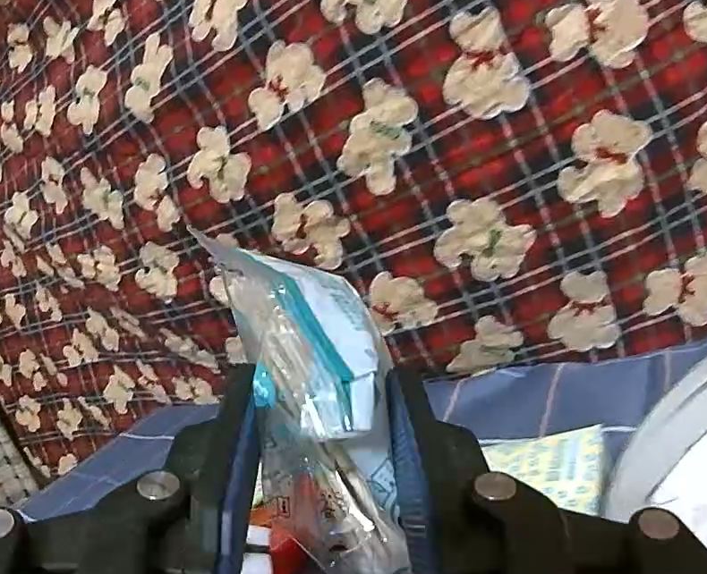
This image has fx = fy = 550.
> Depth reading at the surface at <525, 496>?
Approximately 7.7cm.
> is the surface at <356, 66> closer than 90cm to the camera
Write 1 for yes and 0 for no.
1
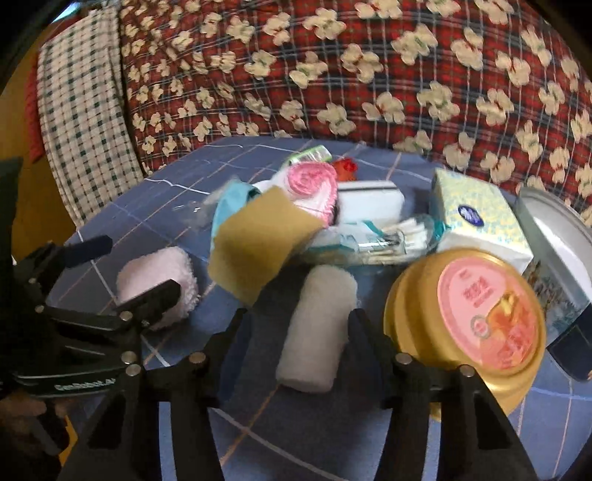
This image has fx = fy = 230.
> Depth reading at the surface at <221, 111>?
Approximately 50.6cm.
> is the surface at <162, 147> closer than 200cm to the camera
Write 1 for yes and 0 for no.
1
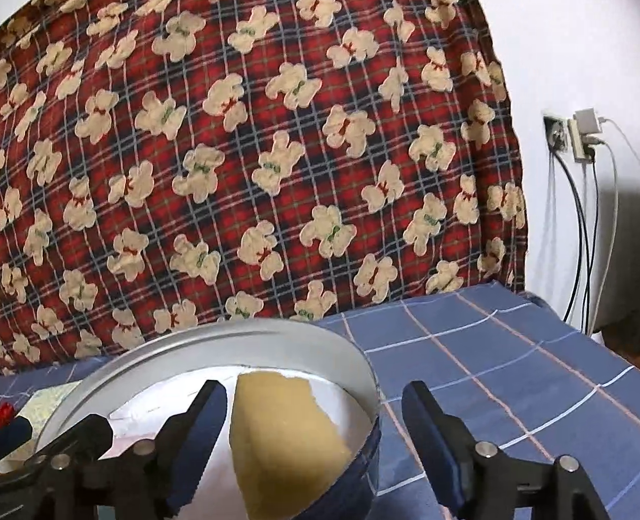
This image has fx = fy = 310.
> Depth reading at the surface at <401, 205>?
Approximately 42.9cm.
> is the surface at <374, 54> closer than 80cm to the camera
Write 1 for yes and 0 for no.
1
